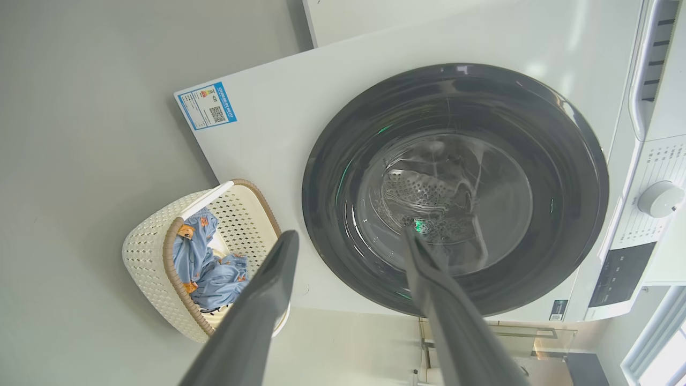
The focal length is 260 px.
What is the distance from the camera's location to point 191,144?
0.55 meters

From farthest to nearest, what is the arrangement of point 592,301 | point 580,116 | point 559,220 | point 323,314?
point 323,314
point 592,301
point 559,220
point 580,116

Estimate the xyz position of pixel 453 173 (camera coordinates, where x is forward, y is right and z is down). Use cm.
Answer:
(49.8, 20.8, -5.9)

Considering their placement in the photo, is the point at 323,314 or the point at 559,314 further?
the point at 323,314

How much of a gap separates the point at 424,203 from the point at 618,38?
363mm

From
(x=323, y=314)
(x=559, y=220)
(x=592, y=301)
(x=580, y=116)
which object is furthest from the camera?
(x=323, y=314)

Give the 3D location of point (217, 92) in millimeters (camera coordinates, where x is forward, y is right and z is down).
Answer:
(464, -223, -201)

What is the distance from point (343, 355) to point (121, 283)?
1.08 meters

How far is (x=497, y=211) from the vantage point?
0.49m

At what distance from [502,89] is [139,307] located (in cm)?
64.4

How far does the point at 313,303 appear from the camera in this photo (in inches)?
28.76

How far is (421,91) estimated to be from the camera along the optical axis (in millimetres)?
372

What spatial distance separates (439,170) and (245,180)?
1.195ft

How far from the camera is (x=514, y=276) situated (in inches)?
19.51

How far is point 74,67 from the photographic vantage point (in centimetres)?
36.4

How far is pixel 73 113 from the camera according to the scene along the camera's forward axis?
1.188 feet

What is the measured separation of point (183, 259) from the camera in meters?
0.44

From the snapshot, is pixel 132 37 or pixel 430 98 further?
pixel 132 37

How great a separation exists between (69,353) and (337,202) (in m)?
0.45

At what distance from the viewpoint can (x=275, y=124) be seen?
0.47 meters

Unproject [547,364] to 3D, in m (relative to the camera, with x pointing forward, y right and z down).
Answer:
(3.303, 2.648, 2.067)

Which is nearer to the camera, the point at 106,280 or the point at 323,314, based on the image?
the point at 106,280
